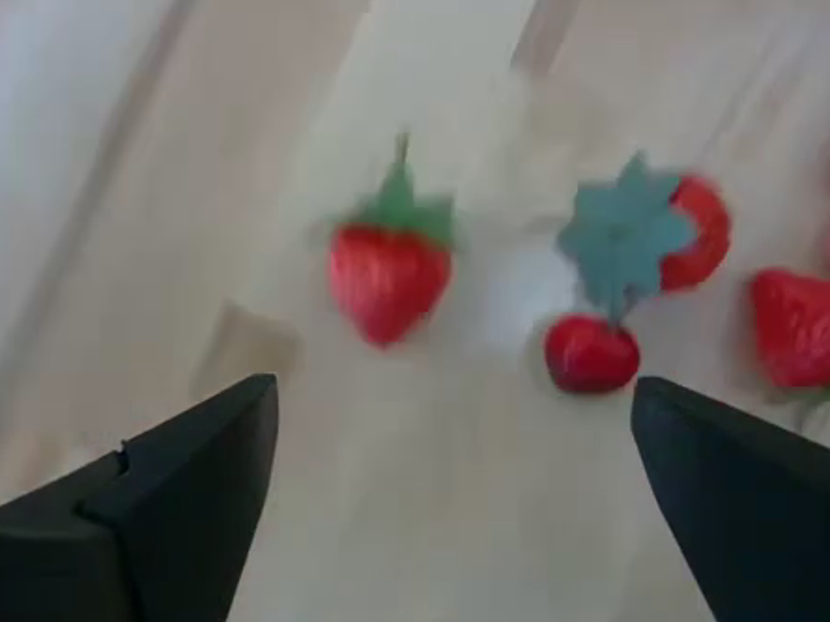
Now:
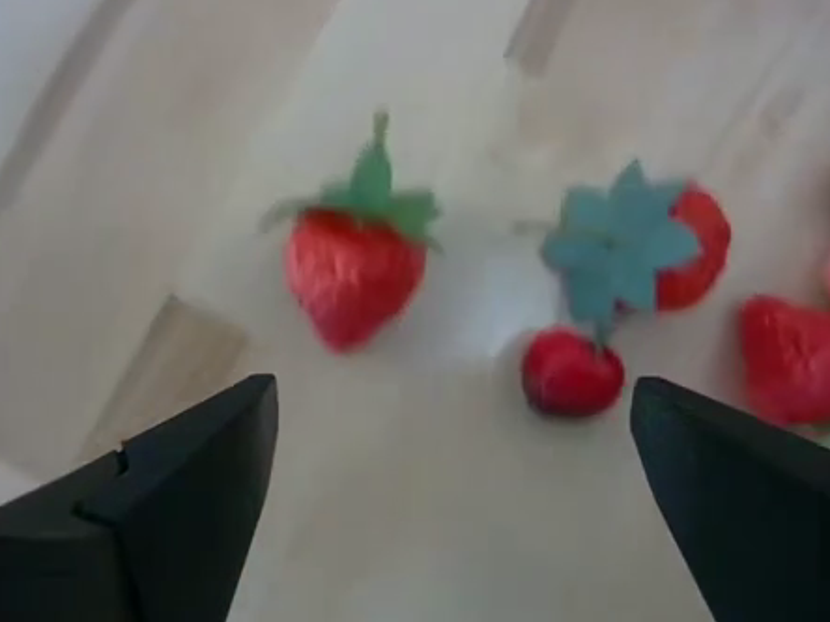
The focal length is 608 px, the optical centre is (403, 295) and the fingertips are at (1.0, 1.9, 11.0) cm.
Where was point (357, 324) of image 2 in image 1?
[394, 322]
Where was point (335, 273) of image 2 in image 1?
[371, 279]
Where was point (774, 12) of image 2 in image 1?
out of view
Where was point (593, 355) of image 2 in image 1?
[609, 336]
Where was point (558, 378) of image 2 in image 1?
[577, 360]
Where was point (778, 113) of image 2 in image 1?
[778, 94]
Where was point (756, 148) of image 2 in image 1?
[757, 129]
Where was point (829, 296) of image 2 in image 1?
out of view
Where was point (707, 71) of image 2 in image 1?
[706, 60]
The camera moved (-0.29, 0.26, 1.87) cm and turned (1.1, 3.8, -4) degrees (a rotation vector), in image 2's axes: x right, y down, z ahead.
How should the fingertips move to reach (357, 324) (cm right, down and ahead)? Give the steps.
Same point in image 1: (394, 322)
Lens distortion: small
Without the rotation = (394, 322) rotated by (-1.1, -3.8, 4) degrees = (351, 332)
Parallax in y = 332 - 324 = 8 px, too small to triangulate
Estimated depth ≈ 14.0 cm
Right of the camera = (x - centre x) · depth / focal length = (357 - 403) · 14.0 / 608 = -1.1 cm
Down from the camera = (y - centre y) · depth / focal length = (324 - 295) · 14.0 / 608 = 0.7 cm
From the fingertips = (right, down, depth) - fingertips = (-1.1, 0.7, 14.0) - (1.0, 1.9, 11.0) = (-2.1, -1.2, 3.0) cm
Is that point where the fingertips would close? no
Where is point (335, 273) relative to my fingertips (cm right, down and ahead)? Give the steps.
Same point in image 1: (371, 279)
Lens distortion: small
Without the rotation = (371, 279) rotated by (-1.1, -3.8, 4) degrees = (331, 287)
Parallax in y = 287 - 273 = 14 px
Pixels from centre = 287 - 295 = -8 px
Depth = (focal length · move down - pixels from centre · move ahead) / parallax = (608 · 0.26 - (-8) · 1.87) / 14 = (158.08 - (-14.96)) / 14 = 173.04 / 14 = 12.4 cm
Right of the camera = (x - centre x) · depth / focal length = (335 - 403) · 12.4 / 608 = -1.4 cm
Down from the camera = (y - centre y) · depth / focal length = (273 - 295) · 12.4 / 608 = -0.4 cm
From the fingertips = (right, down, depth) - fingertips = (-1.4, -0.4, 12.4) - (1.0, 1.9, 11.0) = (-2.4, -2.3, 1.4) cm
Is that point where the fingertips would close? no
